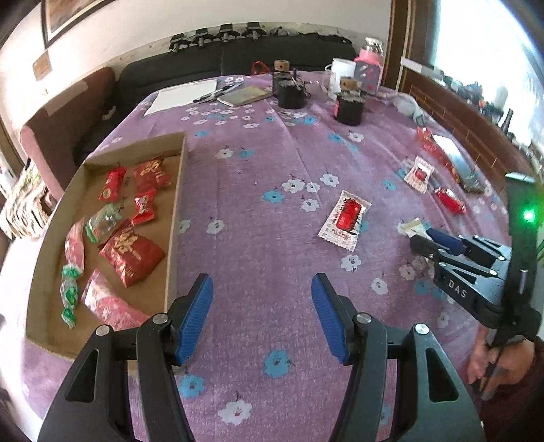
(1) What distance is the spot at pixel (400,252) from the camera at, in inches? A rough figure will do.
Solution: 7 inches
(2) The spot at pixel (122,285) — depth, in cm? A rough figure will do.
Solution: 17 centimeters
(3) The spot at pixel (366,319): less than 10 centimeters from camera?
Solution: yep
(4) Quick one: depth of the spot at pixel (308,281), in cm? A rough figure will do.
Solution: 18 centimeters
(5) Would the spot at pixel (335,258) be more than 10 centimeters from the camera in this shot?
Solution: yep
